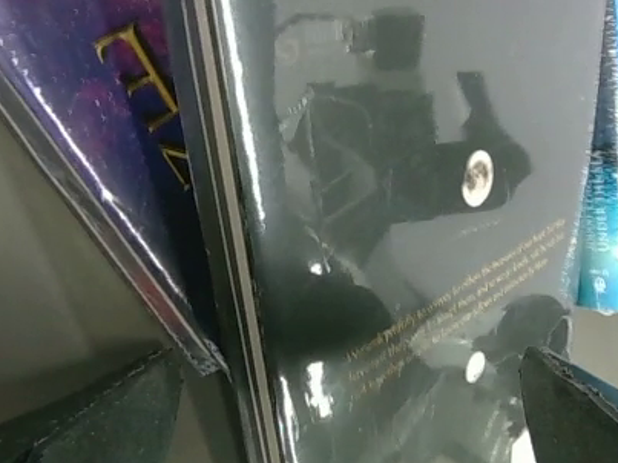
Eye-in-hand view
(1) If this photo were rotated 360 degrees, which side would the starry book near (43, 2) be on, left or right?
Solution: Left
(2) Turned a quarter turn clockwise, would the glossy black book near (387, 82) sit above the starry book near (43, 2) in the picture?
Solution: No
